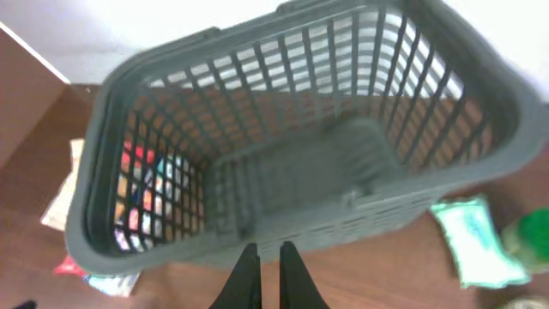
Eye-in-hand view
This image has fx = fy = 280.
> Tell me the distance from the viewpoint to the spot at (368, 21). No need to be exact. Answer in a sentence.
Measured from the camera, the spot at (368, 21) is 39 centimeters away.
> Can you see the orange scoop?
no
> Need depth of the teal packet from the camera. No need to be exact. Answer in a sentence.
The camera is separated from the teal packet by 40 centimeters.
